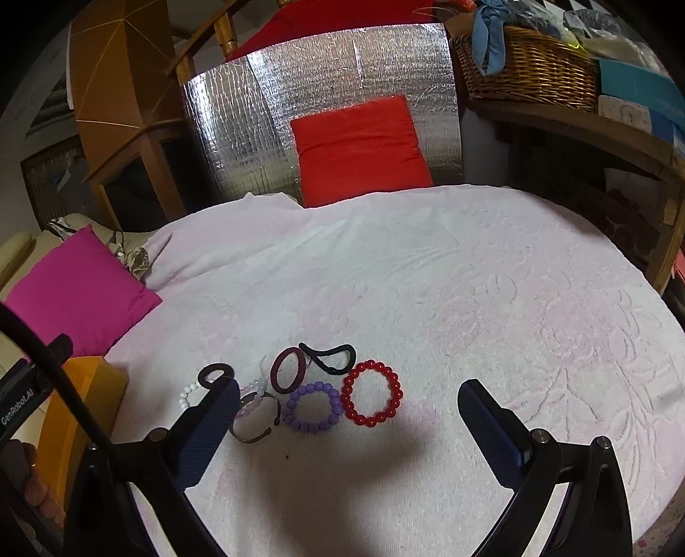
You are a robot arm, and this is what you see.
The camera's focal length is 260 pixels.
Which lies at a shorter distance from the camera: the spot at pixel [242, 441] or the spot at pixel [515, 247]? Answer: It looks like the spot at pixel [242, 441] is nearer.
How far is the spot at pixel [185, 185] from where the picture was taken? Answer: About 31.3 in from the camera.
What's the depth of the spot at pixel [289, 144] in this frame? Answer: That's 33.0 in.
Estimate how far from the lens the spot at pixel [185, 174] is. Answer: Close to 31.1 in.
Estimate depth: the spot at pixel [387, 512]. Answer: It's roughly 5.8 in from the lens.
What's the depth to the spot at pixel [313, 517]? Answer: Looks like 6.0 in.
